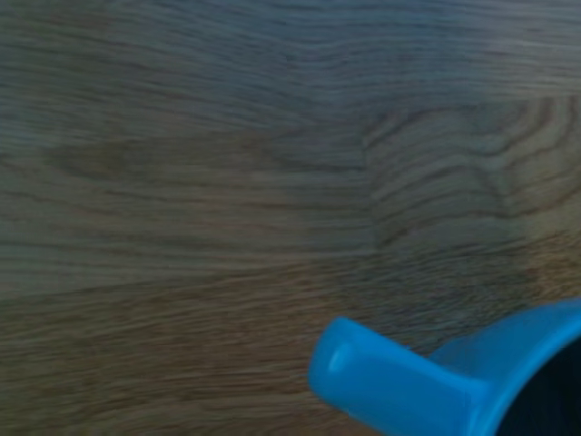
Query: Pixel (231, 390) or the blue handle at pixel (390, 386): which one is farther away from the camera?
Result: Pixel (231, 390).
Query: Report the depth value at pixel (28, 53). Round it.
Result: 0.20 metres.
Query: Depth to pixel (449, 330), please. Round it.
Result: 0.20 metres.
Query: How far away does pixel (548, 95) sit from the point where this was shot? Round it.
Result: 0.21 metres.
